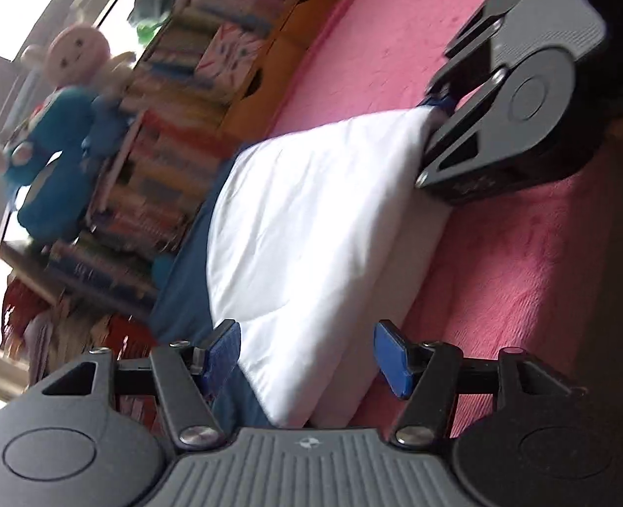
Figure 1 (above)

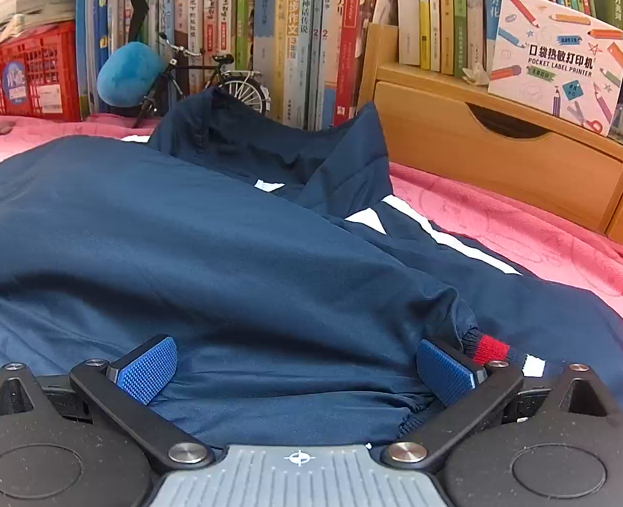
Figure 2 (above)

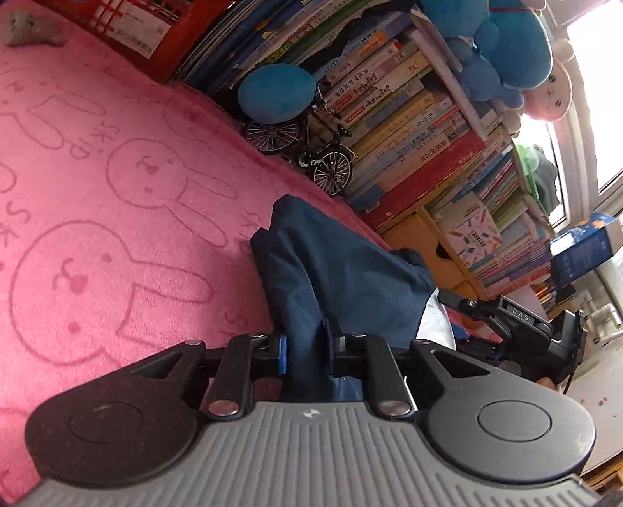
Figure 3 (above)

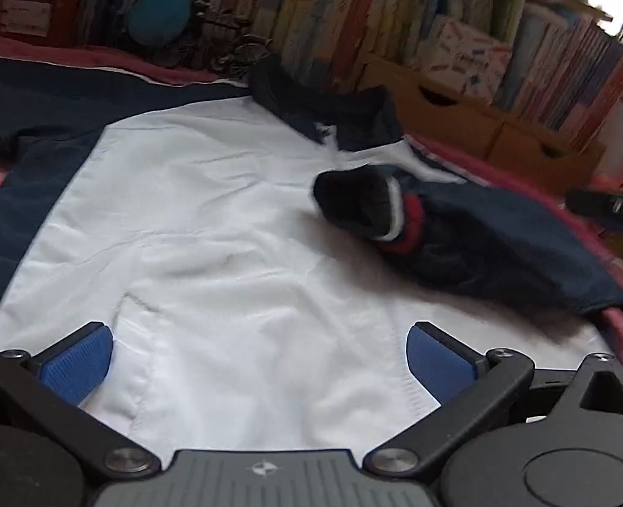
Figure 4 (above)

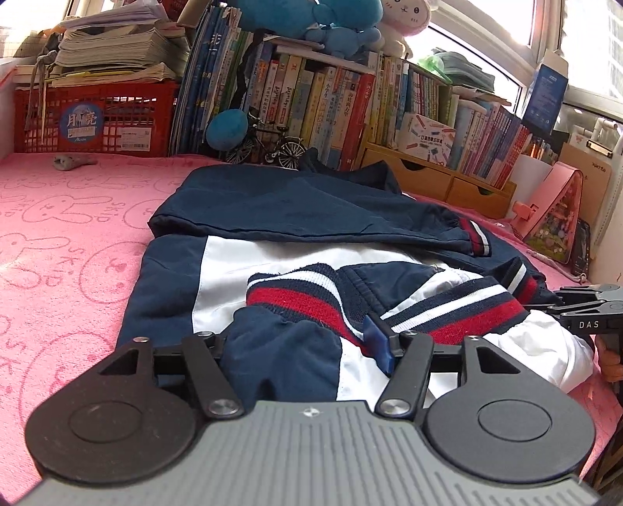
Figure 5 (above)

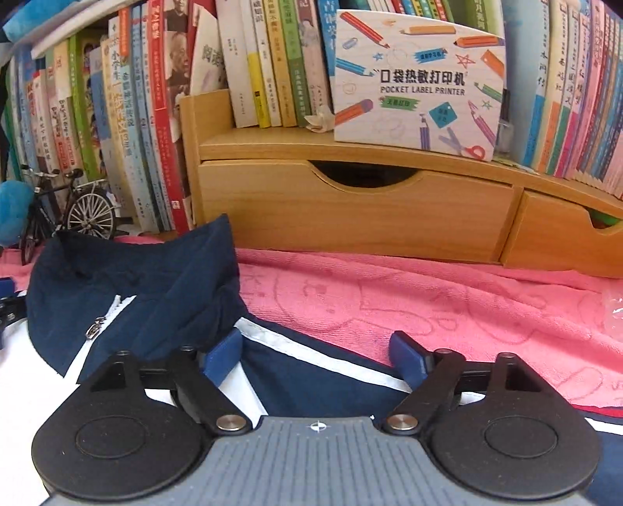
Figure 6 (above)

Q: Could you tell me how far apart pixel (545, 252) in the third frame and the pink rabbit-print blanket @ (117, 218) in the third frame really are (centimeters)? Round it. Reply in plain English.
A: The direct distance between pixel (545, 252) in the third frame and the pink rabbit-print blanket @ (117, 218) in the third frame works out to 85 cm.
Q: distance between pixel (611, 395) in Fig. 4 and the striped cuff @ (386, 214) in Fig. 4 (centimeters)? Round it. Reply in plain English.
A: The direct distance between pixel (611, 395) in Fig. 4 and the striped cuff @ (386, 214) in Fig. 4 works out to 19 cm.
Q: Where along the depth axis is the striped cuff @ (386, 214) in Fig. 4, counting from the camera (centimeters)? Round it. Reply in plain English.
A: The distance from the camera to the striped cuff @ (386, 214) in Fig. 4 is 26 cm.
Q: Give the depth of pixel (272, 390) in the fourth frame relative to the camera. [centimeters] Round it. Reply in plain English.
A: Relative to the camera, pixel (272, 390) in the fourth frame sits at a depth of 17 cm.
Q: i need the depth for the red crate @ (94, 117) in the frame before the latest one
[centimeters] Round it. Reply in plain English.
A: The red crate @ (94, 117) in the frame before the latest one appears at a camera distance of 36 cm.
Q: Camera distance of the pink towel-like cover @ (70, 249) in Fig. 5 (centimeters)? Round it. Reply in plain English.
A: The camera sees the pink towel-like cover @ (70, 249) in Fig. 5 at a depth of 17 cm.
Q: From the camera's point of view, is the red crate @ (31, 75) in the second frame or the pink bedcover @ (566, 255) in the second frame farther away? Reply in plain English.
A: From the camera's viewpoint, the farther of the pink bedcover @ (566, 255) in the second frame and the red crate @ (31, 75) in the second frame is the red crate.
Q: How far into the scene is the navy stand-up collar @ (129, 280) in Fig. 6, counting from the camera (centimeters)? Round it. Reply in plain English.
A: The distance from the camera to the navy stand-up collar @ (129, 280) in Fig. 6 comes out to 17 cm.
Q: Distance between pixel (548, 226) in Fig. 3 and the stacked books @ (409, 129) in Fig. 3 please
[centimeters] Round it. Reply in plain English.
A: The direct distance between pixel (548, 226) in Fig. 3 and the stacked books @ (409, 129) in Fig. 3 works out to 49 cm.
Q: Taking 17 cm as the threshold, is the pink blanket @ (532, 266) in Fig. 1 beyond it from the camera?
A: no
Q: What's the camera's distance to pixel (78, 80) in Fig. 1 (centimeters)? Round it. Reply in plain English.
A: The photo places pixel (78, 80) in Fig. 1 at a depth of 58 cm.
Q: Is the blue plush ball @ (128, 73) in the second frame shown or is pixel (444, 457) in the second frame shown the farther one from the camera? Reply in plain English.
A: Of the two, the blue plush ball @ (128, 73) in the second frame shown and pixel (444, 457) in the second frame shown, the farther is the blue plush ball @ (128, 73) in the second frame shown.
